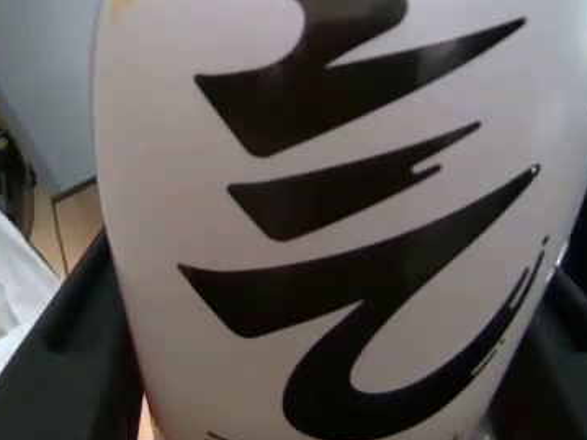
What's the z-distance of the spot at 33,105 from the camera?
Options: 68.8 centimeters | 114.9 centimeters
68.8 centimeters

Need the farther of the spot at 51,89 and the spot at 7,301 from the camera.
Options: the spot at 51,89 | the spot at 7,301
the spot at 51,89

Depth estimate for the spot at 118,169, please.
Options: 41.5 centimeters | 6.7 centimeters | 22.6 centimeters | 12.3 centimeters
6.7 centimeters

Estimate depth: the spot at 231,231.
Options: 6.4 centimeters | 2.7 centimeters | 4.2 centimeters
6.4 centimeters

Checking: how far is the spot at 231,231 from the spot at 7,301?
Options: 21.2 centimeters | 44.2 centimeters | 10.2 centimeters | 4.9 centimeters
44.2 centimeters

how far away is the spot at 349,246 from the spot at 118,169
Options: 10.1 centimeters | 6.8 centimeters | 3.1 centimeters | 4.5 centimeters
3.1 centimeters

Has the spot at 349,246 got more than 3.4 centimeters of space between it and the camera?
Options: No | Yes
Yes

